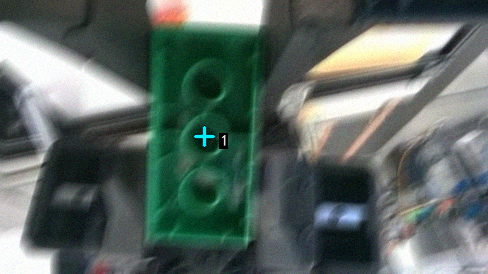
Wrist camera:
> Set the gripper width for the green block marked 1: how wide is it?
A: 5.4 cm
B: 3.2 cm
B
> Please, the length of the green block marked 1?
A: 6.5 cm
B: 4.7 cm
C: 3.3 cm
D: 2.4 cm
A
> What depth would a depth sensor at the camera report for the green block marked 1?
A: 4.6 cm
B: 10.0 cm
B
